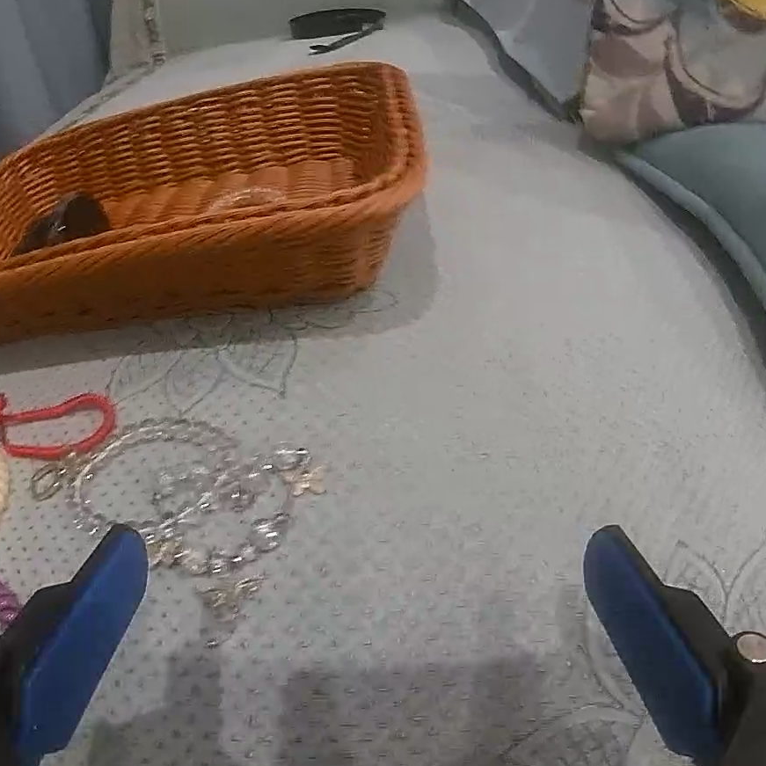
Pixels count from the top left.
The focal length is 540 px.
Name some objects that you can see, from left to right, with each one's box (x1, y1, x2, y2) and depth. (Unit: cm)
- silver beaded bracelet: [31, 419, 324, 578], 18.0 cm
- black round object: [289, 8, 386, 40], 83.1 cm

